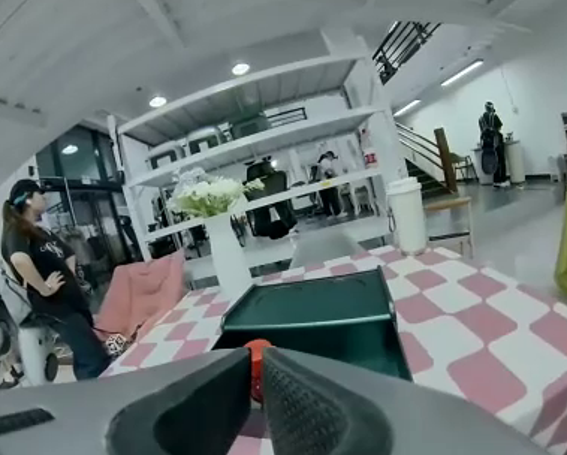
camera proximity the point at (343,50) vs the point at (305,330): point at (305,330)
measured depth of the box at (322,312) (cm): 30
